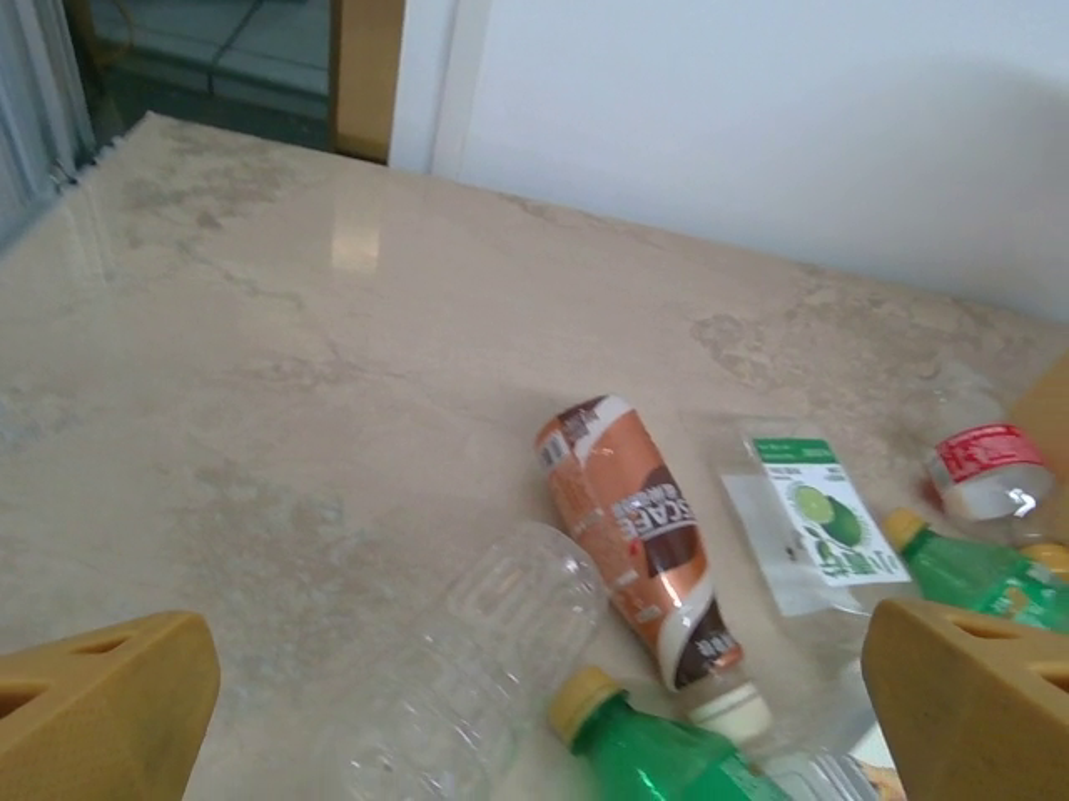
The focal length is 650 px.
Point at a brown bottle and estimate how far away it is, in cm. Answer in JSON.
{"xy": [632, 539], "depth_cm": 29.1}
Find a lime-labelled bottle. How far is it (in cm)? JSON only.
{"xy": [810, 526], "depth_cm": 33.5}
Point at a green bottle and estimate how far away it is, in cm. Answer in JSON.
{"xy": [668, 751], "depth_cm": 23.2}
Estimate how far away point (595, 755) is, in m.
0.25
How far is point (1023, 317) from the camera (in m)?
0.66
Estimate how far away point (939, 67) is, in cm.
51.9
